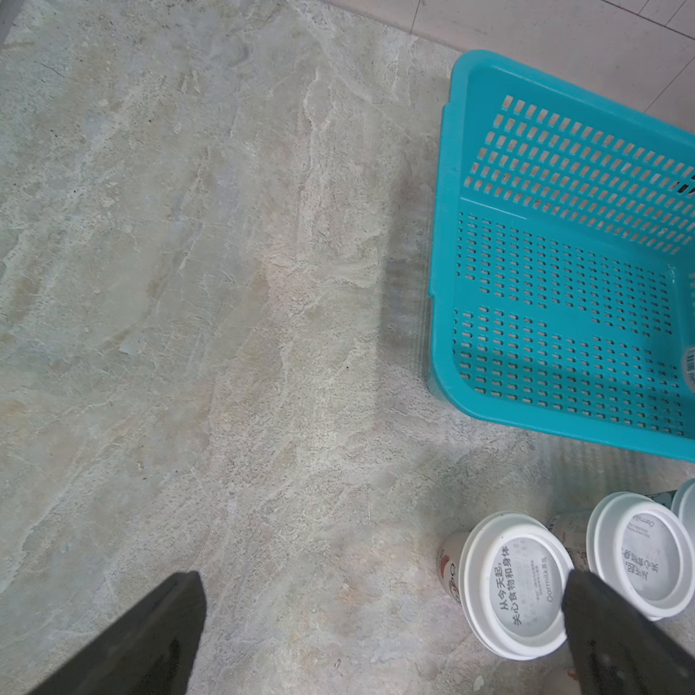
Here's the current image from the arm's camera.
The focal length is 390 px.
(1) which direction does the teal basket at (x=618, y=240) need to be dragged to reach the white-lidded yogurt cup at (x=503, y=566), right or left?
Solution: Left.
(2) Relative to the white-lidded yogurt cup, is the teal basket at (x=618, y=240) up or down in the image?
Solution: Up.
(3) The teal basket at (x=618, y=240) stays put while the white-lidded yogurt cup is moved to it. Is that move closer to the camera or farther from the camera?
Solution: Farther.
